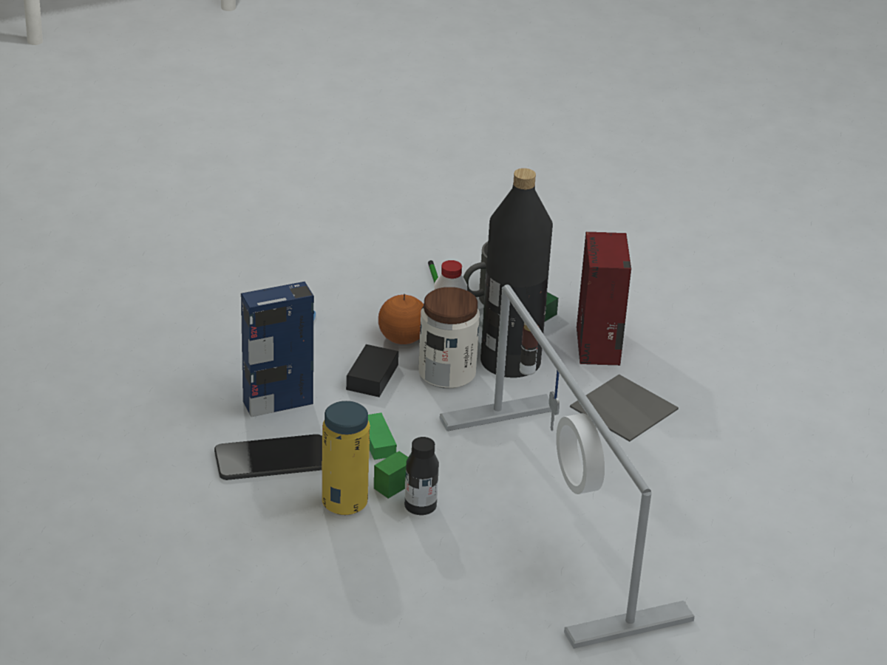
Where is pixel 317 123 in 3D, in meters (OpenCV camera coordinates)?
(-0.218, -0.361, 3.391)

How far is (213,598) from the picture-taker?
2.40 meters

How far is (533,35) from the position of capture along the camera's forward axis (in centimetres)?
370.9

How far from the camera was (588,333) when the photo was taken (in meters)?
2.81

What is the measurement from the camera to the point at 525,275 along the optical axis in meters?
2.70

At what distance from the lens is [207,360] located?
110.48 inches

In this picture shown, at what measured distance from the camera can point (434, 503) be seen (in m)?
2.54

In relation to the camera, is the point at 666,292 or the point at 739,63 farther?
the point at 739,63

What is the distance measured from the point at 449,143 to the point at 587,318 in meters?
0.67

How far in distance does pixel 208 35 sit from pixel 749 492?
1543mm

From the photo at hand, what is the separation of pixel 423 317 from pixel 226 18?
1.20m

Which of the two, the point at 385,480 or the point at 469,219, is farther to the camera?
the point at 469,219

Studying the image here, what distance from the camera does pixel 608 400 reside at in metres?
2.76

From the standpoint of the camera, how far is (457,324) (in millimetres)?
2712

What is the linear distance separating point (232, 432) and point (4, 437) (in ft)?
1.00

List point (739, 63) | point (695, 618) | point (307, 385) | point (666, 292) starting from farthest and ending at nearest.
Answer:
point (739, 63), point (666, 292), point (307, 385), point (695, 618)

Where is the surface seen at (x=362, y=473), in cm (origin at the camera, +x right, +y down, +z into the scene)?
(-10.3, 18.0, 250.4)
